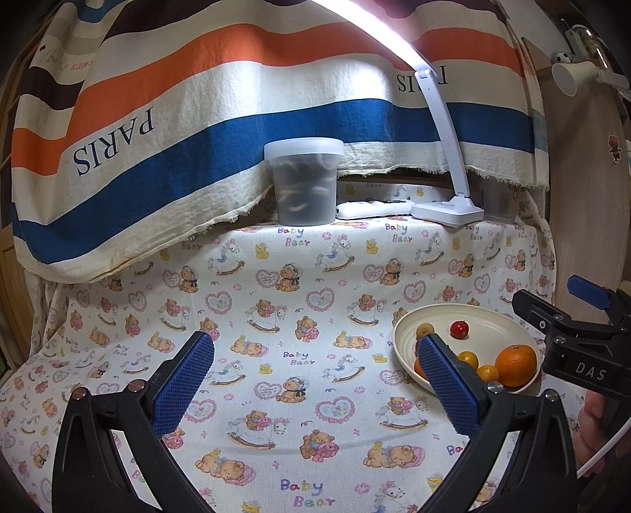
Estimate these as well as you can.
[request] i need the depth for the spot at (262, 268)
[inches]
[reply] 11.1 in
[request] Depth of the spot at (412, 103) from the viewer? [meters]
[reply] 0.328 m
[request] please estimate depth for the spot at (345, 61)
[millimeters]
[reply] 249 mm
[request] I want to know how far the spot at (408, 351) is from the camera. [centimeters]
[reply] 25.3 cm
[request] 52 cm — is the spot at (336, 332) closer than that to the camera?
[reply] yes
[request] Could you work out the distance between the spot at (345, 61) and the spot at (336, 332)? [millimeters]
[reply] 375 mm
